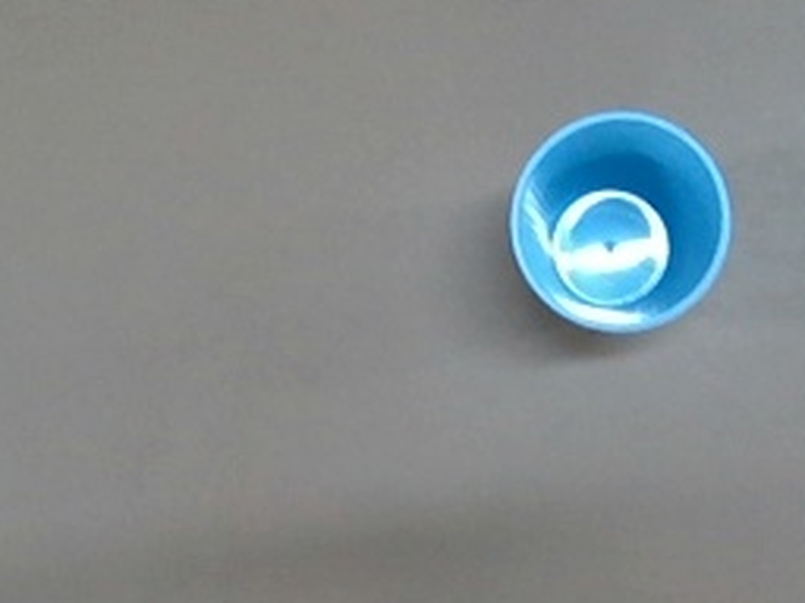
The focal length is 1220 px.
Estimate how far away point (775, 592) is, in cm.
57.9
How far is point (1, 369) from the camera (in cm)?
58.7
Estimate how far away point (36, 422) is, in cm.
58.9
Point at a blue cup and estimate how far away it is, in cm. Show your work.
Pixel: (621, 199)
Endpoints: (514, 222), (731, 222)
Size in the image = 731 - 514 = 217 px
Real size: about 9.3 cm
Depth = focal length * real size / size in the image = 1220 * 9.3 / 217 = 52.3 cm
